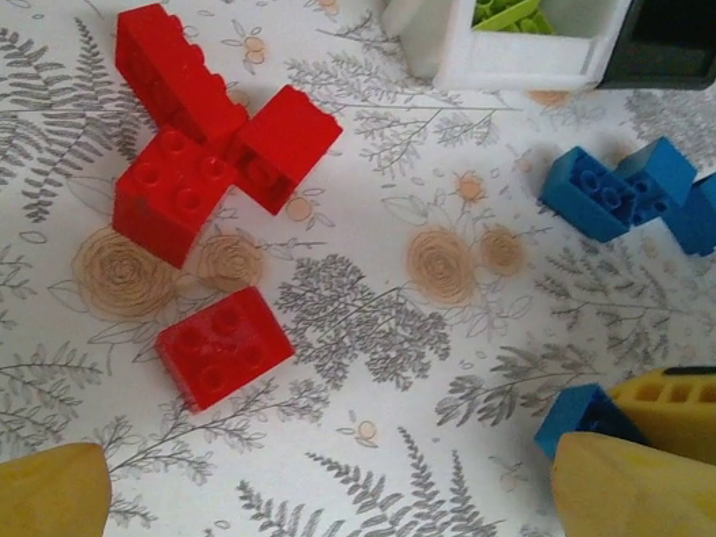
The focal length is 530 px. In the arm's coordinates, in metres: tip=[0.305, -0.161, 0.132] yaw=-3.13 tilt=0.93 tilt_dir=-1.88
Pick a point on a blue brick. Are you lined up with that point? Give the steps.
Blue brick: pixel (590, 196)
Going straight down, the gripper lands at: (205, 484)
Gap right in the image ≈ 0.202 m
Gap up in the image ≈ 0.153 m
Image right, in the arm's axes = (cos(yaw), sin(yaw)) = (cos(-3.13), sin(-3.13)) = (-1.000, -0.012)
Image up, in the arm's axes = (-sin(yaw), cos(yaw)) = (0.012, -1.000)
Move = gap right · image right + gap up · image up = 0.202 · (-1.000, -0.012) + 0.153 · (0.012, -1.000) = (-0.200, -0.155) m
New position = tip + move = (0.305, -0.161) + (-0.200, -0.155) = (0.105, -0.316) m
Distance to move = √((-0.200)² + (-0.155)²) = 0.253 m
Lined up (within 0.02 m)? 0.253 ≥ 0.02, so no
